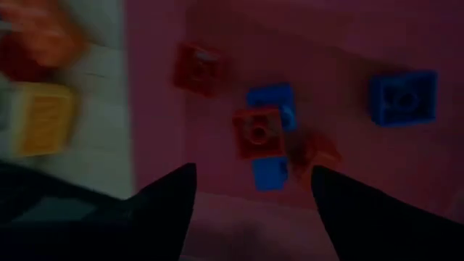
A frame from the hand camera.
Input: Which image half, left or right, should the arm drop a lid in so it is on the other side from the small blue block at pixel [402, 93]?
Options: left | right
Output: left
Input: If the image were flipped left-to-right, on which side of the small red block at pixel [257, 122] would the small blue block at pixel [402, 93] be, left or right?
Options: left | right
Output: left
